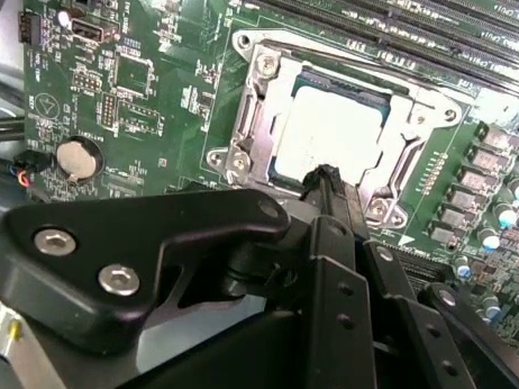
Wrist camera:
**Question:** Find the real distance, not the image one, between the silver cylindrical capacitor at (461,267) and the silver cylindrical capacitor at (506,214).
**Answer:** approx. 35 mm

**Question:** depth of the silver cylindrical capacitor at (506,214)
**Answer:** approx. 208 mm

